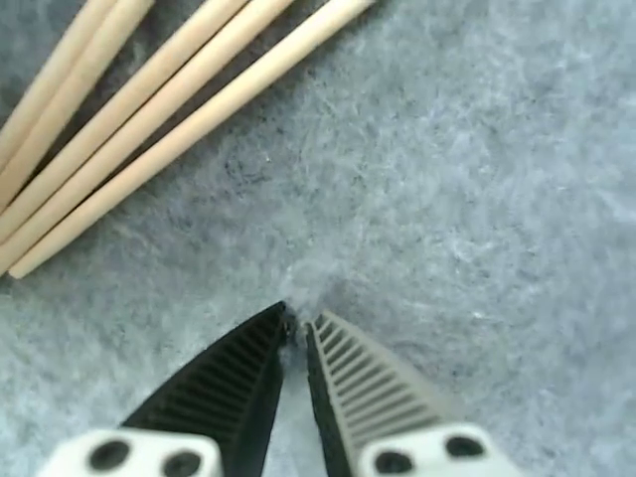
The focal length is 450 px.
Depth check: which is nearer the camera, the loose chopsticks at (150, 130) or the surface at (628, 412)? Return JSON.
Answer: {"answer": "loose chopsticks at (150, 130)"}
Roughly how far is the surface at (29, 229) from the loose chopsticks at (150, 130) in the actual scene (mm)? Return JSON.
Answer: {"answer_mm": 47}
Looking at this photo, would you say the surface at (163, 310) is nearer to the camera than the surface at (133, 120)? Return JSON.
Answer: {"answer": false}
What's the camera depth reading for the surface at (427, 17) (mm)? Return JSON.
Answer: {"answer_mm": 97}
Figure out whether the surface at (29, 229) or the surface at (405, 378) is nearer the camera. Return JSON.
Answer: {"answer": "surface at (405, 378)"}
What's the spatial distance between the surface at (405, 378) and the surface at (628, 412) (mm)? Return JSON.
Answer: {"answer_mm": 85}
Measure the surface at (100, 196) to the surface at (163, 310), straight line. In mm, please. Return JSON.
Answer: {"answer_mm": 39}
